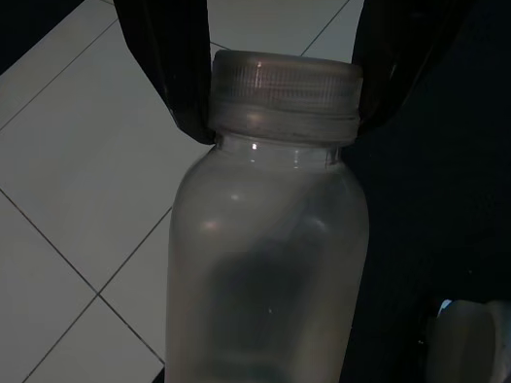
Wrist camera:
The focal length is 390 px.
Set the gripper width for the white cap near (273,96): how wide is it, in centimetres?
Answer:
The width of the white cap near (273,96) is 1.7 centimeters.
The bottle near (287,189) is how far from the camera, in centimetres?
Answer:
From where the picture was taken, the bottle near (287,189) is about 8.6 centimeters away.
Quick check: how far is the white cap near (273,96) from the bottle near (287,189), in centimetres?
Answer:
The straight-line distance between the white cap near (273,96) and the bottle near (287,189) is 2.1 centimeters.
longest dimension the white cap near (273,96)
Use centimetres.
Answer:
Tip to tip, the white cap near (273,96) measures about 3.1 centimeters.
